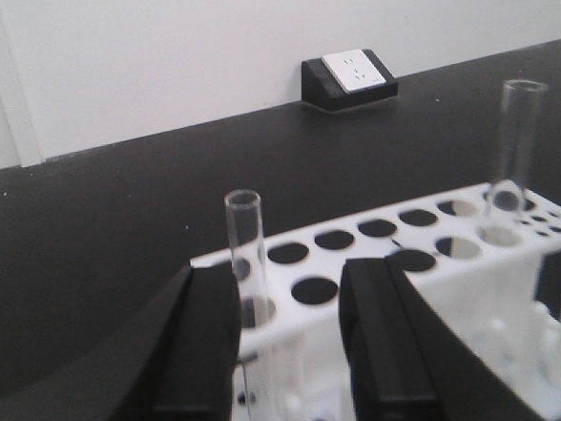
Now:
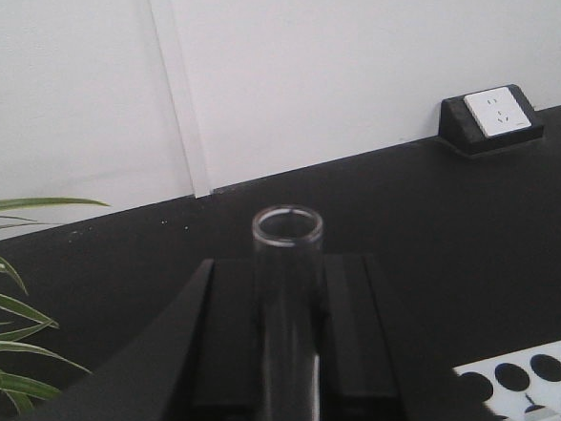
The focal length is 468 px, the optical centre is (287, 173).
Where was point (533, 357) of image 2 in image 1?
[400, 211]
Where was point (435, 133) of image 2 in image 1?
[298, 97]
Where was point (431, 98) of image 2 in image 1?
[291, 60]
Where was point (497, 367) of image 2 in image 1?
[361, 223]
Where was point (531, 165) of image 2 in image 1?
[390, 114]
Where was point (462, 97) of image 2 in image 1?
[320, 58]
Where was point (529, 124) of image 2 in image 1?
[384, 81]
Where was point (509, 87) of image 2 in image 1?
[363, 50]
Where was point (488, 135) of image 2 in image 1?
[347, 90]
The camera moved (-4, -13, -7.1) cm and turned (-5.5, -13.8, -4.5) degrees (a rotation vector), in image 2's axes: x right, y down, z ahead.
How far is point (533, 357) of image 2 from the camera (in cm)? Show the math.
Match in image 1: (400, 211)
Lens distortion: small
Without the rotation = (400, 211) rotated by (5.5, 13.8, 4.5) degrees = (527, 181)
Shift in y = 181 − 357 = -176 px
Pixels from centre = 181 − 173 = 8 px
Depth = (focal length × move down − pixels from centre × move ahead) ÷ shift = (468 × (-13) − 8 × (-7.1)) ÷ (-176) = (-6084 − (-56.8)) ÷ (-176) = -6027.2 ÷ (-176) = 34.2 cm
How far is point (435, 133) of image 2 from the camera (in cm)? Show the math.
Match in image 1: (298, 97)
Lens distortion: small
Without the rotation = (298, 97) rotated by (5.5, 13.8, 4.5) degrees = (423, 52)
Shift in y = 52 − 133 = -81 px
Pixels from centre = 52 − 173 = -121 px
Depth = (focal length × move down − pixels from centre × move ahead) ÷ shift = (468 × (-13) − (-121) × (-7.1)) ÷ (-81) = (-6084 − 859.1) ÷ (-81) = -6943.1 ÷ (-81) = 85.7 cm
